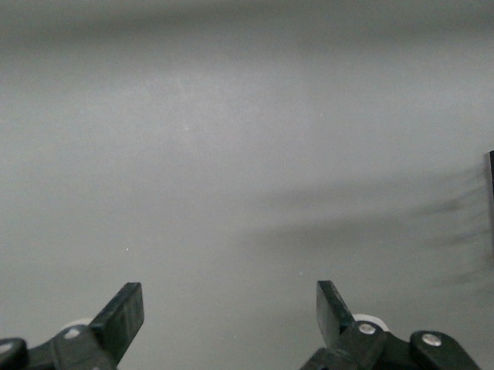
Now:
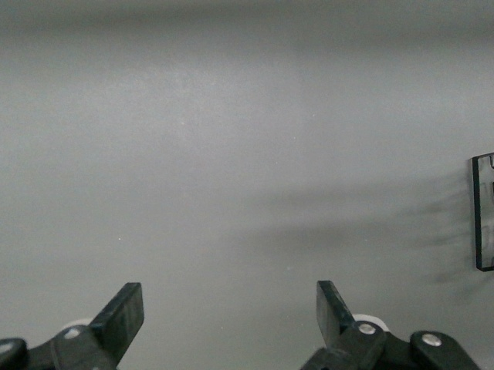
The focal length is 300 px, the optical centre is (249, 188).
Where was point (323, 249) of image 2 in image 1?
[336, 252]
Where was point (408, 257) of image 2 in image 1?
[425, 258]
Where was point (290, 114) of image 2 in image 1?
[297, 115]
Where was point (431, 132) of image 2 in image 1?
[445, 127]
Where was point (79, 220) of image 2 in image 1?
[86, 231]
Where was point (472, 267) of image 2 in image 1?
[492, 267]
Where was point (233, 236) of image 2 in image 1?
[243, 242]
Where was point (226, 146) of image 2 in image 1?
[232, 151]
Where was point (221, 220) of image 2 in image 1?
[230, 226]
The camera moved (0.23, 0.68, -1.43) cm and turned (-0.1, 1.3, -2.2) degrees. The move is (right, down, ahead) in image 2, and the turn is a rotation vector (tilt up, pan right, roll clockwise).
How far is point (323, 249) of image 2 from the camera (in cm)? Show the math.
In image 1: (336, 252)
Lens distortion: small
With the camera's turn undone = (336, 252) rotated by (0.1, -1.3, 2.2) degrees = (326, 254)
Parallax in y = 254 − 249 = 5 px, too small to triangulate
Depth ≈ 57.2 cm
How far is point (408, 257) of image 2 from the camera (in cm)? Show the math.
In image 1: (425, 258)
Lens distortion: small
With the camera's turn undone = (425, 258) rotated by (0.1, -1.3, 2.2) degrees = (413, 263)
Parallax in y = 263 − 257 = 6 px, too small to triangulate
Depth ≈ 57.8 cm
